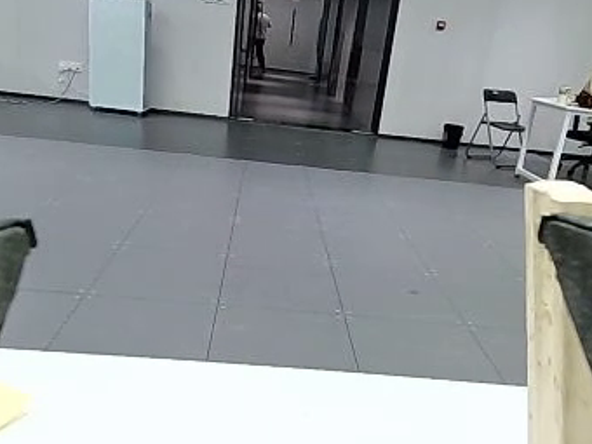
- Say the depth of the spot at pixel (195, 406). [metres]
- 0.411m from the camera.
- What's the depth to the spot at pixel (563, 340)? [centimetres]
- 18.2cm from the camera.
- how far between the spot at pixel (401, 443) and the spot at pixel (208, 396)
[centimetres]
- I get 15.4cm.
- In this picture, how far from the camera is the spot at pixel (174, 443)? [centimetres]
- It's about 37.3cm away.
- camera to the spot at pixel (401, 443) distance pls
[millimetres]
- About 395mm.
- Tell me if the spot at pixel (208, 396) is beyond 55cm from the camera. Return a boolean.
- false
